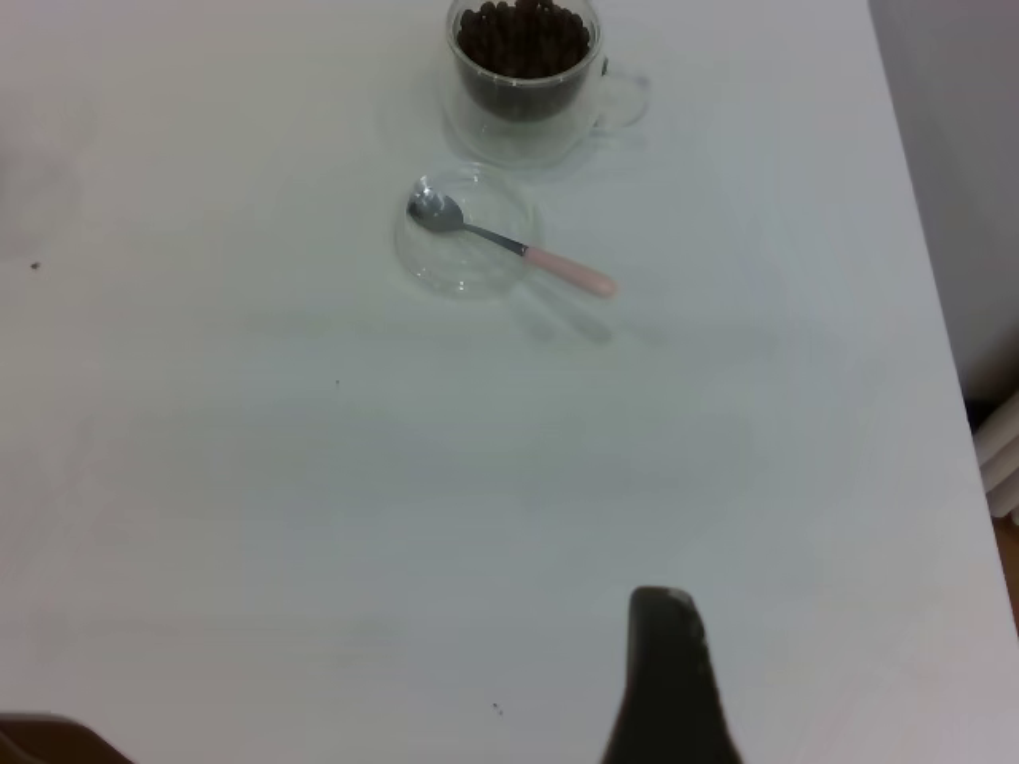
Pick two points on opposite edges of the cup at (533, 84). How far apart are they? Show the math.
True size ≈ 13.1 cm
Endpoints: (440, 84), (647, 84)
Size in pixels = 647 − 440 = 207 px
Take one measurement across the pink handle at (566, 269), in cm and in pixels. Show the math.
True size ≈ 5.5 cm
Endpoints: (525, 252), (615, 290)
Size in pixels = √((615 − 525)² + (290 − 252)²) = 98 px
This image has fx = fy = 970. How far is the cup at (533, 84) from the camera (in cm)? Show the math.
Depth = focal length × true size / size in pixels = 970 × 13.1 / 207 = 61.4 cm
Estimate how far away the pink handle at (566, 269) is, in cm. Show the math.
Depth = focal length × true size / size in pixels = 970 × 5.5 / 98 = 54.4 cm
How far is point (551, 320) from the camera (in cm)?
53.4
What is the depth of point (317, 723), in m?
0.432
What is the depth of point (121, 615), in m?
0.450
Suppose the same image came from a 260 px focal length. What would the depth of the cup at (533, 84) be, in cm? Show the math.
Depth = focal length × true size / size in pixels = 260 × 13.1 / 207 = 16.5 cm
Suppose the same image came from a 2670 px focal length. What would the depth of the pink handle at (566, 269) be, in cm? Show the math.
Depth = focal length × true size / size in pixels = 2670 × 5.5 / 98 = 149.8 cm
